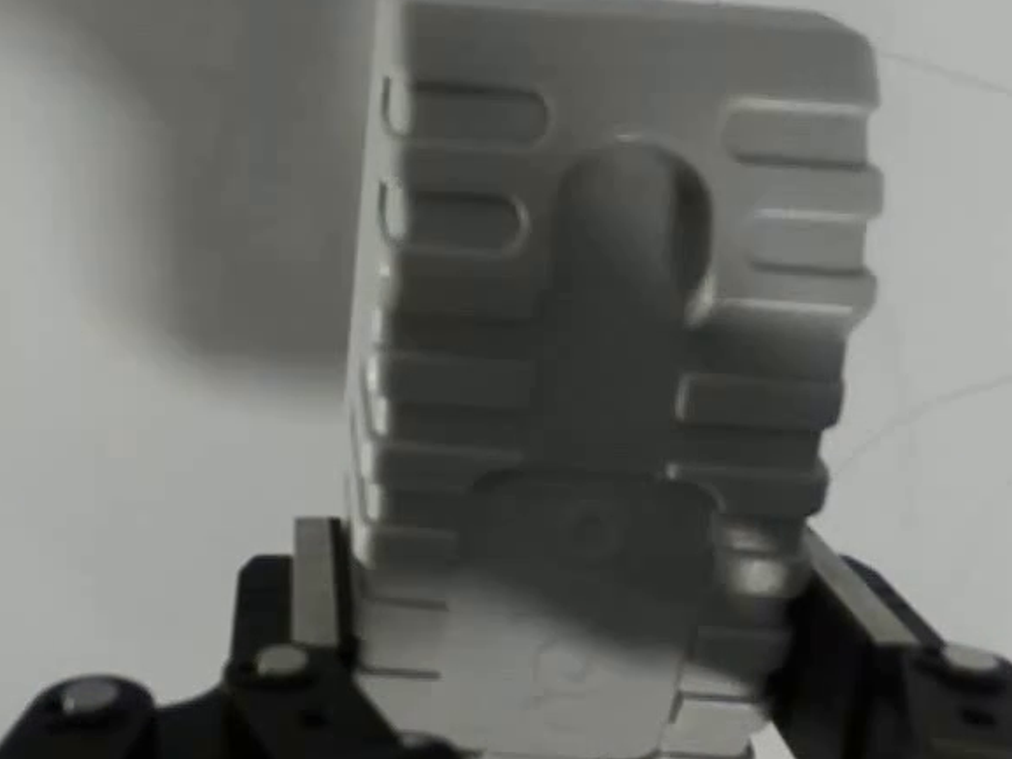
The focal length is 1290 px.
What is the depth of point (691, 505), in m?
0.147
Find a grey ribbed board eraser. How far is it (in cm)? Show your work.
Pixel: (618, 204)
Opposite edges: (348, 408), (818, 445)
Size in the image = sqrt((818 - 348)**2 + (445 - 408)**2) = 471 px
Physical size ~ 5.4 cm
Distance from the camera = focal length * physical size / size in the image = 1290 * 5.4 / 471 = 14.8 cm
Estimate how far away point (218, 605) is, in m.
0.348
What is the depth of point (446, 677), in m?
0.154
